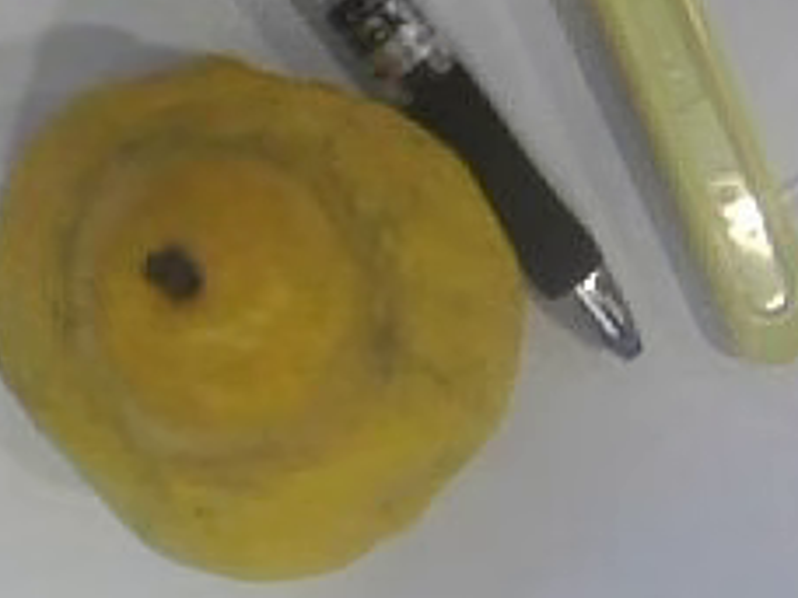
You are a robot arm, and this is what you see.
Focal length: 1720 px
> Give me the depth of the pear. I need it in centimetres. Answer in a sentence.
The pear has a depth from the camera of 18.3cm.
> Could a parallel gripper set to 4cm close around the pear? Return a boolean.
false
